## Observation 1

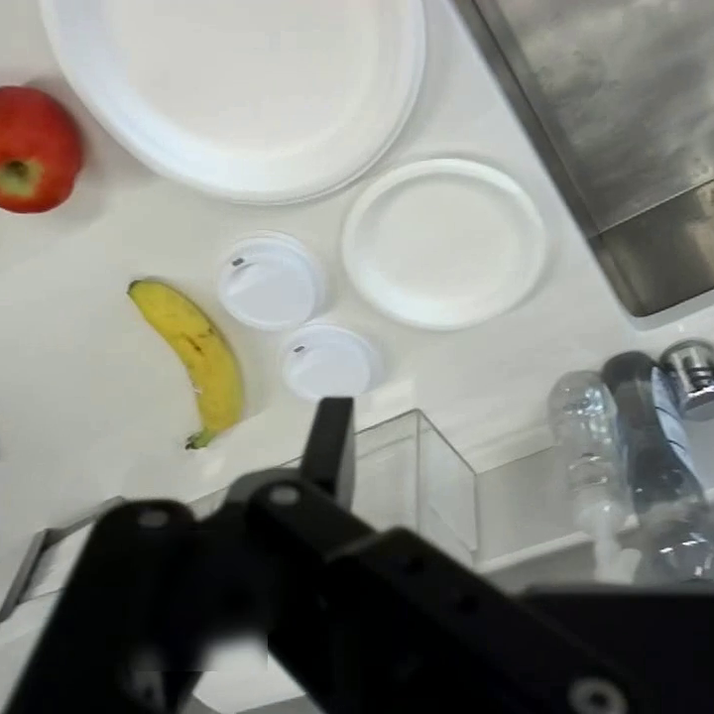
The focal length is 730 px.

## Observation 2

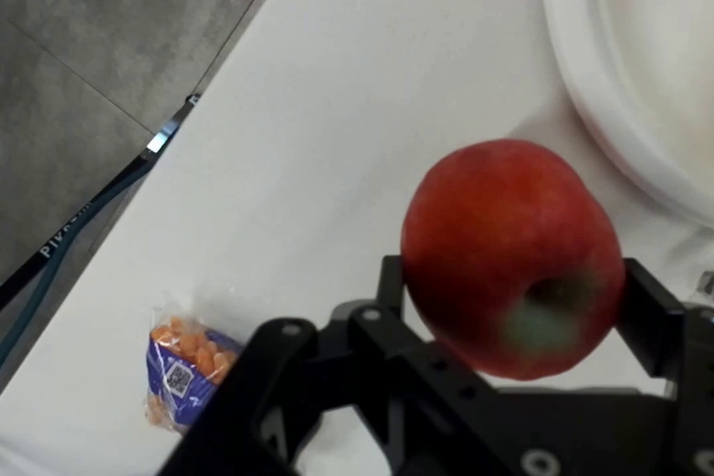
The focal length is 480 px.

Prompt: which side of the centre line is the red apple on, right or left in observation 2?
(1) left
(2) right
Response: 2

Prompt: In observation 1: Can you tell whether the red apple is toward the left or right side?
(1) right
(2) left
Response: 2

